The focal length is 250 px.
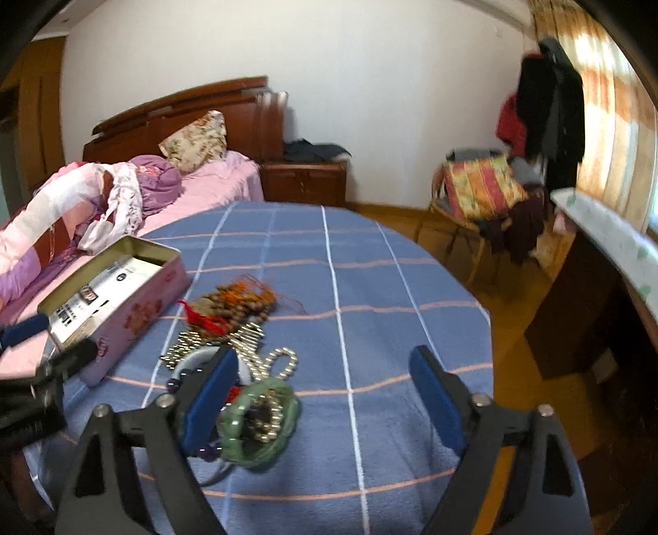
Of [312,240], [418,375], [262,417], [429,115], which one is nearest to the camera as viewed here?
[418,375]

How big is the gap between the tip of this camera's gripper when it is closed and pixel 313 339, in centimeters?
11.1

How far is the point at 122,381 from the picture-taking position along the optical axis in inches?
6.96

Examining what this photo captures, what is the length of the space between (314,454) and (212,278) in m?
0.244

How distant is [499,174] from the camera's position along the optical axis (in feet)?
3.117

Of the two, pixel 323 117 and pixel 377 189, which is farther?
pixel 377 189

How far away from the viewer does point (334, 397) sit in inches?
7.53

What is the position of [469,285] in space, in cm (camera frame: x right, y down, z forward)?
(70.0, 1.9, 104.8)

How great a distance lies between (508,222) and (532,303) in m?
0.715

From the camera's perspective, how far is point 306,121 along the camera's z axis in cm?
153.4

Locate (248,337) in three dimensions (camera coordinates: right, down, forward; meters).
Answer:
(-0.069, 0.053, 0.230)

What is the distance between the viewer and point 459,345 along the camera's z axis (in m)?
0.221

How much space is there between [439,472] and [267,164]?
160.6 cm

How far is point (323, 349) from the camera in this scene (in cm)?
22.9

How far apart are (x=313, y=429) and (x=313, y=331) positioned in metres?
0.099

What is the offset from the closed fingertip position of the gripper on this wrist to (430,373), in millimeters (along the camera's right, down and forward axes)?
(42, -1, -42)

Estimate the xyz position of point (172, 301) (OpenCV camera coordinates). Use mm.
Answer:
(-183, 24, 272)

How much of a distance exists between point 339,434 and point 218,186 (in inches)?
47.59

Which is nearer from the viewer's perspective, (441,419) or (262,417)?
(441,419)

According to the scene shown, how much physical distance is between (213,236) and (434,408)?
15.44 inches

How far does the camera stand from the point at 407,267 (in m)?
0.325

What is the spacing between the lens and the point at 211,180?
117.4 centimetres

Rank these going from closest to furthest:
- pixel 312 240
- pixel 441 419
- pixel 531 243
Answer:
pixel 441 419 < pixel 312 240 < pixel 531 243

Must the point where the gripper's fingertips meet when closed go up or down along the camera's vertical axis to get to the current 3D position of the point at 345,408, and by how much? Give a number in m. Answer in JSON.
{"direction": "down", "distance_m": 0.064}

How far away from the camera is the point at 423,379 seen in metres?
0.092

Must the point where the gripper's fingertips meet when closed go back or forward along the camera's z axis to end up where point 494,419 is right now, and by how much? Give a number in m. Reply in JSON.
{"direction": "back", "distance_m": 0.073}

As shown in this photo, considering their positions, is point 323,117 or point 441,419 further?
point 323,117
